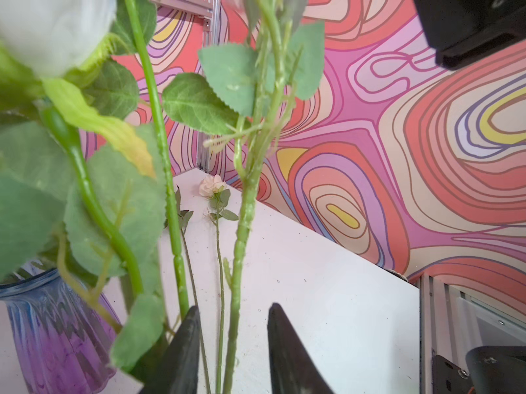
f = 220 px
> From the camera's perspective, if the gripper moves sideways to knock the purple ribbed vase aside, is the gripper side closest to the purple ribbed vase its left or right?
Left.
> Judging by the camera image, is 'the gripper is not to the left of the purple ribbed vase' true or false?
True.
